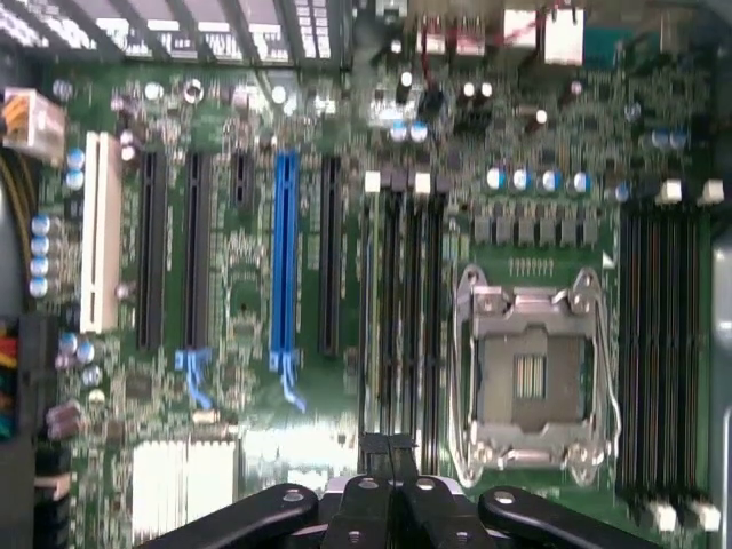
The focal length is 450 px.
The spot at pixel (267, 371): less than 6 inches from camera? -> No
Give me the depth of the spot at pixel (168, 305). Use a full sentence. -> From the lens, the spot at pixel (168, 305) is about 8.2 inches away.
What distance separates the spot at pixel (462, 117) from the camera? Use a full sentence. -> The spot at pixel (462, 117) is at a depth of 8.3 inches.
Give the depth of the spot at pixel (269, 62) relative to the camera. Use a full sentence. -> Measured from the camera, the spot at pixel (269, 62) is 8.1 inches away.
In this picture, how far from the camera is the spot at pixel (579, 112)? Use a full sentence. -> Relative to the camera, the spot at pixel (579, 112) sits at a depth of 8.6 inches.
